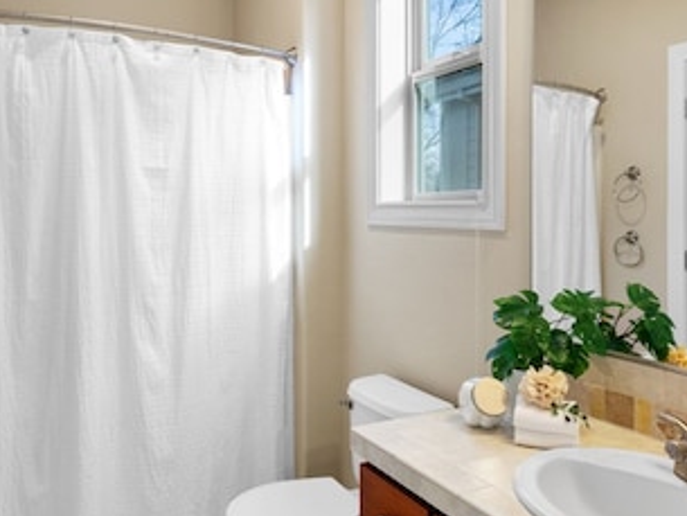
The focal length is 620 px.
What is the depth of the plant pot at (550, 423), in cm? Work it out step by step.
Endpoints: (512, 421), (580, 438)
Actual size ≈ 14.5 cm
Size in pixels = √((580 − 512)² + (438 − 421)²) = 70 px
Distance from the camera = focal length × actual size ÷ size in pixels = 620 × 14.5 ÷ 70 = 128.4 cm
